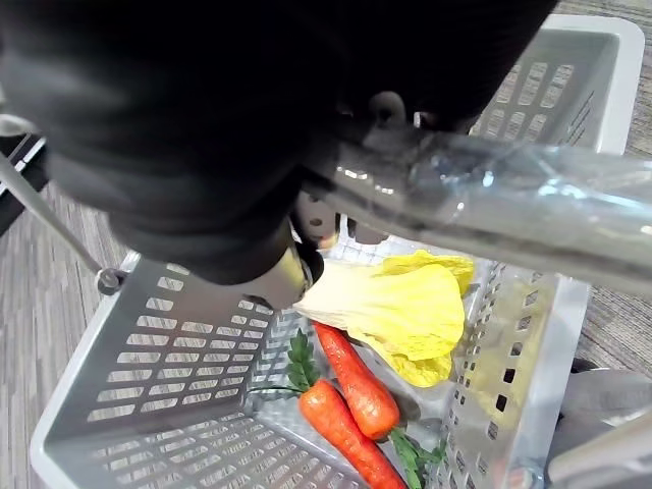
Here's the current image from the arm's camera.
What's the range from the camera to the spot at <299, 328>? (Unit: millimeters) about 413 mm
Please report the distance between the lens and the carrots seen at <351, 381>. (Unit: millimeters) about 334 mm
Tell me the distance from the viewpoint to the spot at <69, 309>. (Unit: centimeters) about 91.6 cm
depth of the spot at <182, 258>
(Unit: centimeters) about 6.5 cm
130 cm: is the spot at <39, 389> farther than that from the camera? no
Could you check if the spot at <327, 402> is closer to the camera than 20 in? yes
